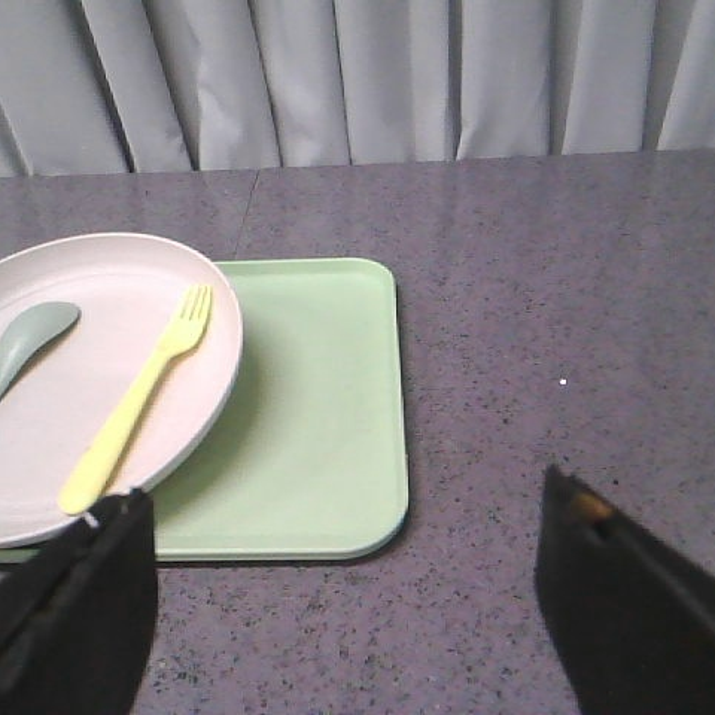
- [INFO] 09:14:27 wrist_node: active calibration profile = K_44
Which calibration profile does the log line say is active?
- The active calibration profile is K_44.
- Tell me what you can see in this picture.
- A pale pink round plate holding a yellow fork and a grey-green spoon overlaps a light green tray on a speckled purple-grey surface, with grey curtains behind and dark gripper fingers in the foreground.
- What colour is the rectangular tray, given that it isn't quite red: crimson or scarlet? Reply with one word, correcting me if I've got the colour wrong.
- Green
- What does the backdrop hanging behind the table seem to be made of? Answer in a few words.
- Pleated grey fabric.
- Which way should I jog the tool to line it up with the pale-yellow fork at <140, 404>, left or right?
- Left
